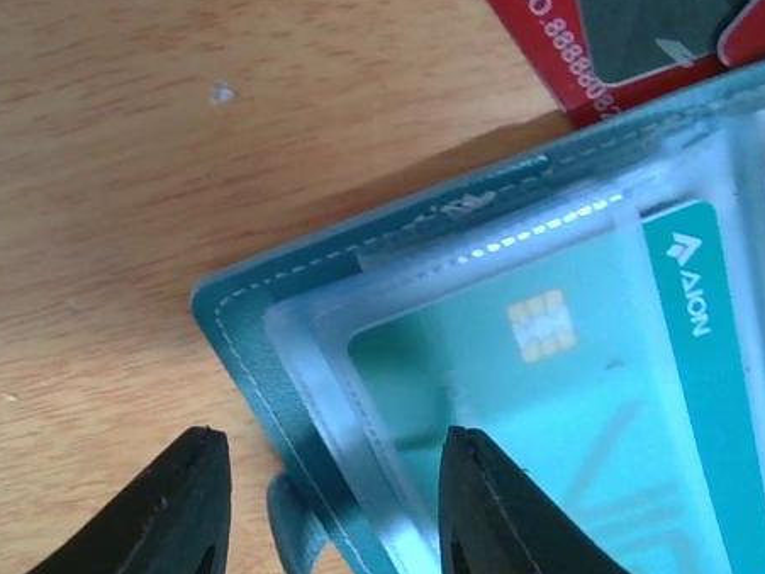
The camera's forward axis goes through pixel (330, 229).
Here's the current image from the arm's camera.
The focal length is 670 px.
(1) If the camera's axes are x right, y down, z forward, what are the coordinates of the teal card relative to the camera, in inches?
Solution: (1.5, 0.7, 3.8)
